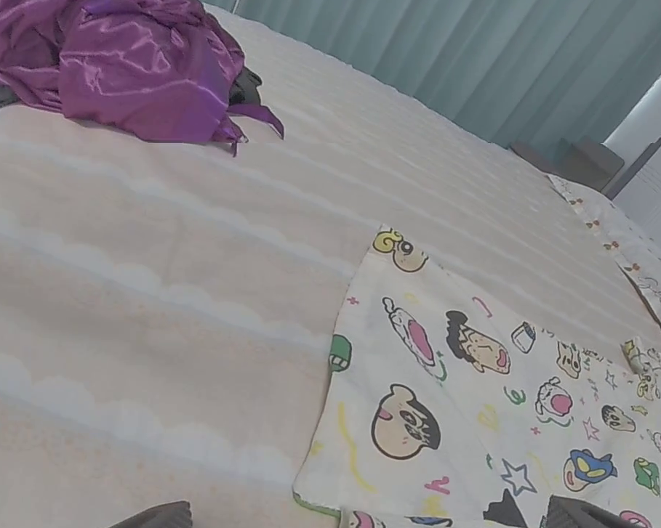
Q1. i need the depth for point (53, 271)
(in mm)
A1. About 173 mm.

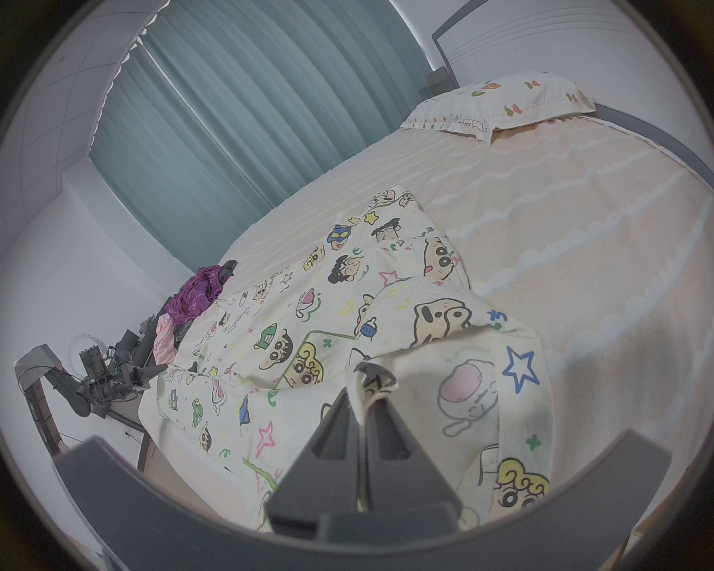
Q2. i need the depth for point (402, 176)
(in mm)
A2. About 369 mm.

